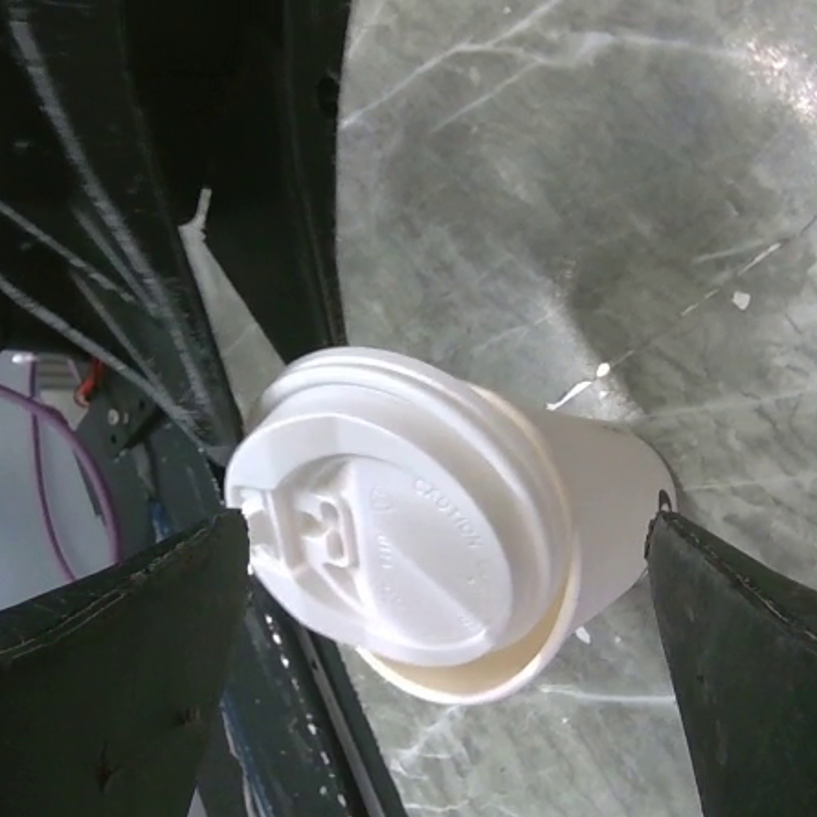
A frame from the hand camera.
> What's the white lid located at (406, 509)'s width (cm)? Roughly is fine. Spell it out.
Eight centimetres
